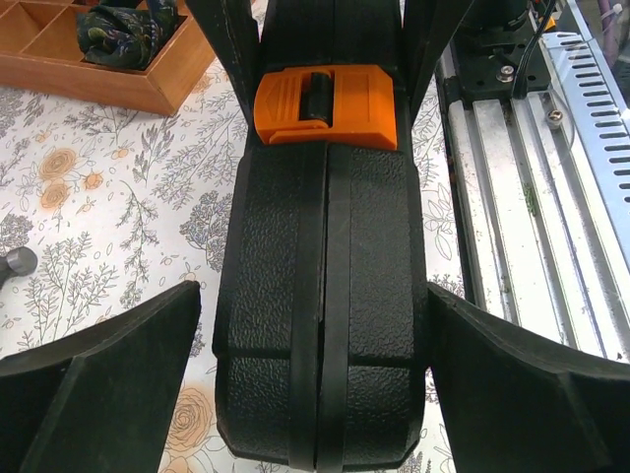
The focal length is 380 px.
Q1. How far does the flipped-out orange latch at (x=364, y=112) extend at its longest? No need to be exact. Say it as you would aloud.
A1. fifty-three millimetres

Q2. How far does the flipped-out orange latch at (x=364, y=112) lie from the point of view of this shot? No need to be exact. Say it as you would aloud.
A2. one hundred thirty-nine millimetres

